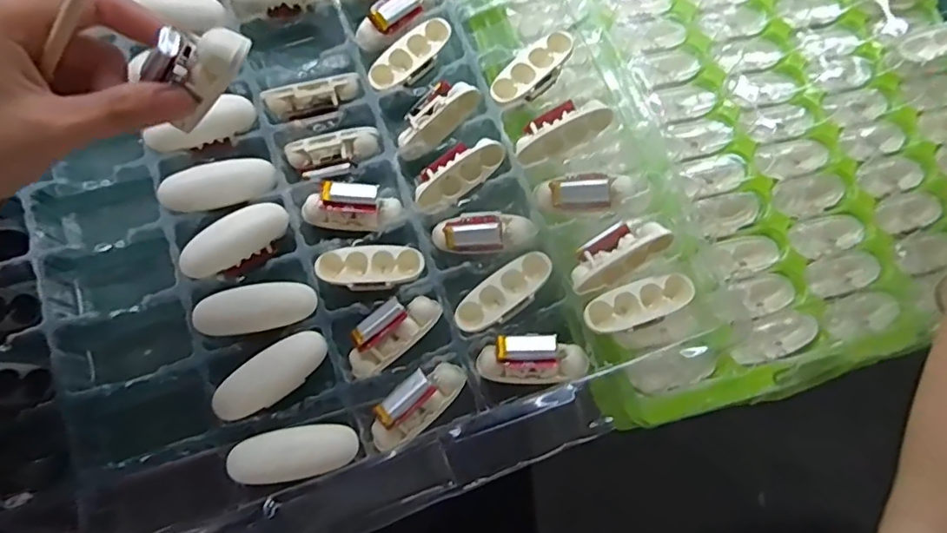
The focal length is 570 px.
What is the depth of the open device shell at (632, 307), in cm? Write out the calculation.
Edge pixels: (584, 322), (693, 283)
Physical size: about 6.7 cm
Size in the image = sqrt((693 - 584)^2 + (322 - 283)^2) = 116 px
Distance from the camera = focal length * physical size / size in the image = 570 * 6.7 / 116 = 32.9 cm
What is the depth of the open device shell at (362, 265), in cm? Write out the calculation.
Edge pixels: (313, 267), (425, 267)
Physical size: about 6.9 cm
Size in the image = 425 - 313 = 112 px
Distance from the camera = focal length * physical size / size in the image = 570 * 6.9 / 112 = 35.1 cm
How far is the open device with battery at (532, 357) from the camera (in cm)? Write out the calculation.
Edge pixels: (476, 359), (588, 359)
Physical size: about 6.6 cm
Size in the image = 588 - 476 = 112 px
Distance from the camera = focal length * physical size / size in the image = 570 * 6.6 / 112 = 33.6 cm
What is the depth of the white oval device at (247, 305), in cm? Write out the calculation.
Edge pixels: (191, 319), (318, 299)
Physical size: about 7.4 cm
Size in the image = sqrt((318 - 191)^2 + (319 - 299)^2) = 129 px
Distance from the camera = focal length * physical size / size in the image = 570 * 7.4 / 129 = 32.7 cm
